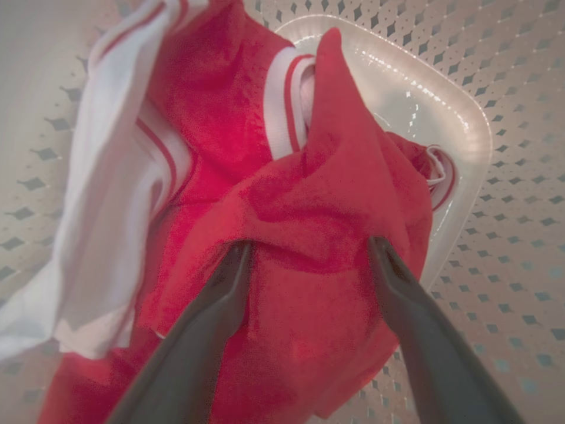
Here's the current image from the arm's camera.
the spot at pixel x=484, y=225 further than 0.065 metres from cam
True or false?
True
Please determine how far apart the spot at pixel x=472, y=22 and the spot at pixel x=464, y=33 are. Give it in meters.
It's about 0.007 metres.
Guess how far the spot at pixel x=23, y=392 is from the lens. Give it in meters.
0.138 metres, roughly.
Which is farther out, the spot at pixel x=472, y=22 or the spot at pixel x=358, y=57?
The spot at pixel x=358, y=57 is more distant.
